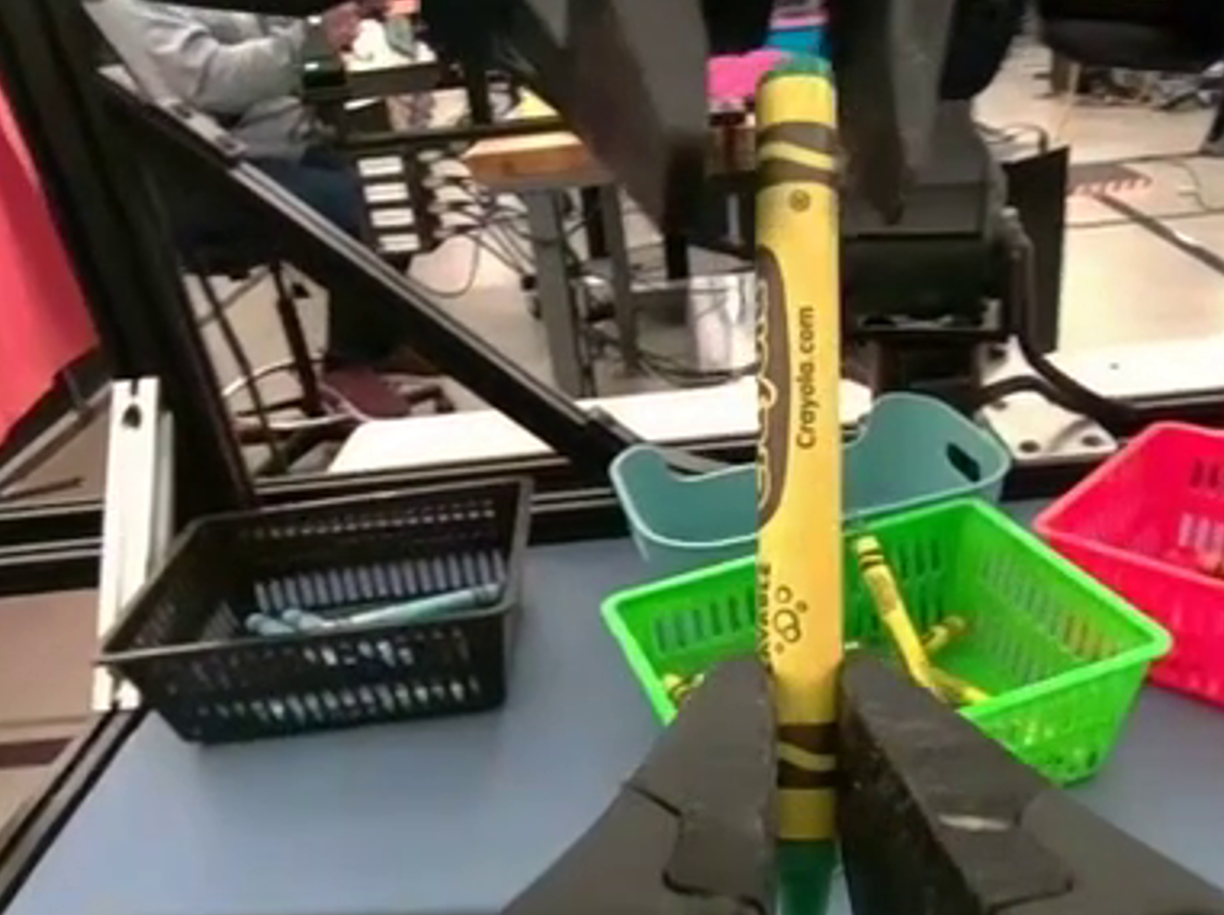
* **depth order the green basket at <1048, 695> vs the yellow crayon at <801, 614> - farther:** green basket
